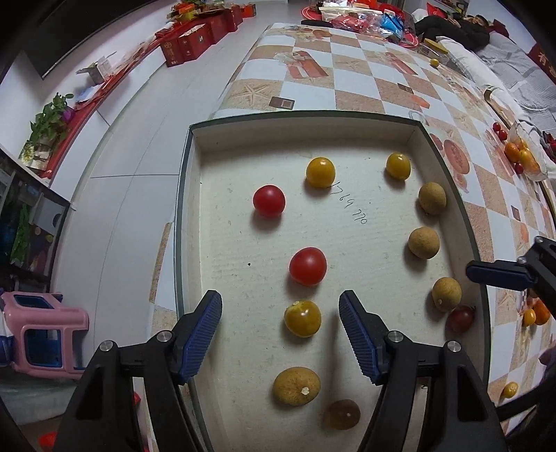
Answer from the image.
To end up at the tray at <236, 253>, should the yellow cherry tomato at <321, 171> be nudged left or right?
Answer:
left
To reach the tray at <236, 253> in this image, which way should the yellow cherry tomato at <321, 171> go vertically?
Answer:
down
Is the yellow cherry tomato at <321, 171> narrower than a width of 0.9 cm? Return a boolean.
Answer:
false
